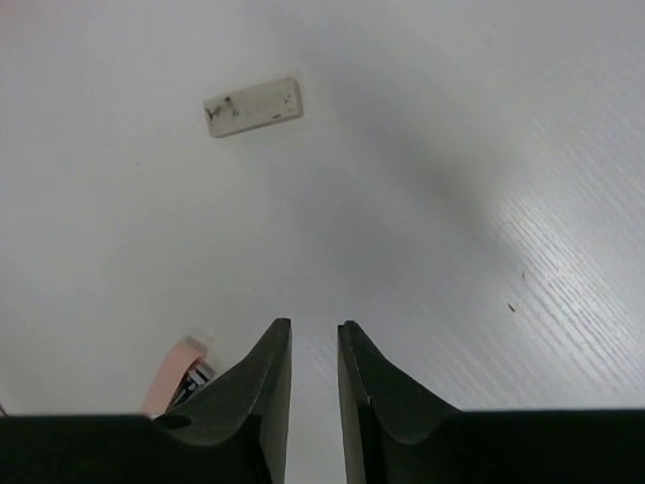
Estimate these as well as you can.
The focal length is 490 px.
what is distance of the surface at x=308, y=24 to the camera
Answer in a sentence. -> It's 26.3 cm away.
Tell me the depth offset from the surface at x=530, y=379 to the surface at x=209, y=325. Tell me briefly. -> 4.8 cm behind.
What is the Euclidean distance between the surface at x=530, y=379 and the surface at x=133, y=85? Tell me briefly. -> 28.1 cm
How far away from the viewer does the surface at x=21, y=360 sit? Tell me briefly. -> 33.9 cm from the camera.
Estimate the camera's range to the surface at x=82, y=354. Tell me briefly. -> About 32.4 cm.
Measure how far the surface at x=21, y=360 and the surface at x=148, y=389 are from each other. Answer in a sentence. -> It comes to 12.1 cm.
Give the depth of the surface at x=148, y=389 relative to the camera. Tell me briefly. -> Maybe 28.9 cm.
